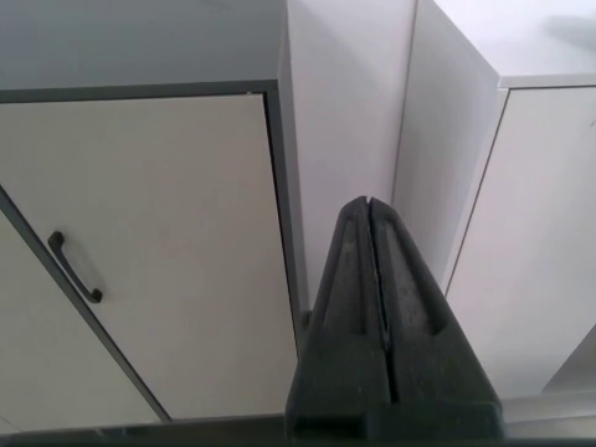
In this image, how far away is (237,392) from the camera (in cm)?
65.7

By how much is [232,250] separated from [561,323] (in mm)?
468

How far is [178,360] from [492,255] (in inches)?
17.08

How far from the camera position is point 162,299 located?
1.568ft

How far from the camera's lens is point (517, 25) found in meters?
0.347

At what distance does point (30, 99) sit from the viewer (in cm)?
31.3

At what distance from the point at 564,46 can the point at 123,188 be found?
1.251 ft

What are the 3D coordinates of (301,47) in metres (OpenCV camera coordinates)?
(0.004, -0.235, 0.553)

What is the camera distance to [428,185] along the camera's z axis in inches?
19.39

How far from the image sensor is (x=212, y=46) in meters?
0.333

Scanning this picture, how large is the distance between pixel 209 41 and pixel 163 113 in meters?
0.078

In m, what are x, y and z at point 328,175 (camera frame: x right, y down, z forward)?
(0.052, -0.082, 0.706)

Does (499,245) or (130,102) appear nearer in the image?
(130,102)

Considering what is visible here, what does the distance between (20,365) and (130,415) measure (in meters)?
0.202

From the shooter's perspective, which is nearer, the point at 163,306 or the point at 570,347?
the point at 163,306

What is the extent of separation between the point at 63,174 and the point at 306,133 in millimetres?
370

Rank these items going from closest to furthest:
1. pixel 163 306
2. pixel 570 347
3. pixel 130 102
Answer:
pixel 130 102, pixel 163 306, pixel 570 347

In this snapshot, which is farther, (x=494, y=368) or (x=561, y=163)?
(x=494, y=368)

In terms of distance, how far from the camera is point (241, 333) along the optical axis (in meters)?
0.525

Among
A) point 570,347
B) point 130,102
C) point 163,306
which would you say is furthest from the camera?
point 570,347

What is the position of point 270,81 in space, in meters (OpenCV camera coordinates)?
(-0.019, -0.100, 0.293)

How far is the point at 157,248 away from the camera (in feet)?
1.368

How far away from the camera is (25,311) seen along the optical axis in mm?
504
